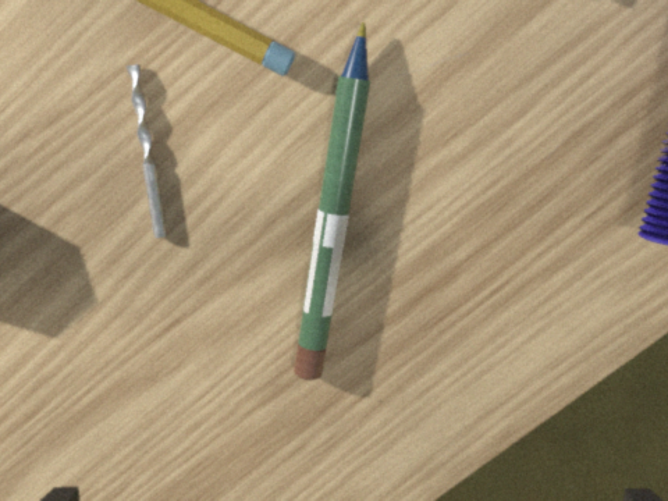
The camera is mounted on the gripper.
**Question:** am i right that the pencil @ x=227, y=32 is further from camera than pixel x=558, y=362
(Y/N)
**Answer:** N

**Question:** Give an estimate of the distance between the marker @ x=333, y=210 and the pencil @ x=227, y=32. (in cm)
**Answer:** It's about 7.2 cm.

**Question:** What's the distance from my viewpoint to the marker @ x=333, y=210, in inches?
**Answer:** It's roughly 9.4 in from the lens.

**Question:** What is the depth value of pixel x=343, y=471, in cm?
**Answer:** I'd estimate 28.3 cm.

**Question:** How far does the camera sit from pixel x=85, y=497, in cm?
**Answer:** The camera is 28.4 cm from pixel x=85, y=497.

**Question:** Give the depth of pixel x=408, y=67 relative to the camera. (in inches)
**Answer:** 9.3 in from the camera.

